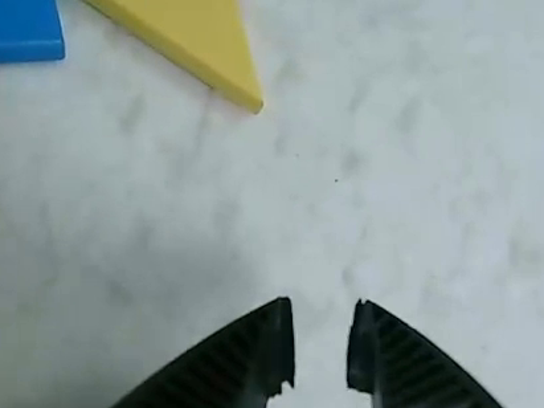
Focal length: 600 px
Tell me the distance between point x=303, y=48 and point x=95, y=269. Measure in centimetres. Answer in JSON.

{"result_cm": 9.2}

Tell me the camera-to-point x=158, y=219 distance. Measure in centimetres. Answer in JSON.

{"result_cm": 16.0}

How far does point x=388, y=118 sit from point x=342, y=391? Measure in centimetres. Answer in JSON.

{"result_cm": 8.6}

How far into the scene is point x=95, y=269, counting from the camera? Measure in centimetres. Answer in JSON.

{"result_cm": 15.2}

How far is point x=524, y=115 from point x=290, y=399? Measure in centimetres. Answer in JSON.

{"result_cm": 12.7}

